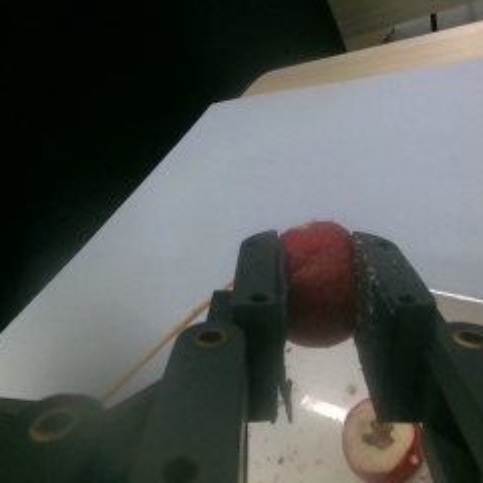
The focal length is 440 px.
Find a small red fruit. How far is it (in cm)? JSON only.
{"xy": [318, 246], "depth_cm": 9.9}
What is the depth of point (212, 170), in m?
0.458
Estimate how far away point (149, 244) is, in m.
0.419
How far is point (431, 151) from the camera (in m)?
0.290
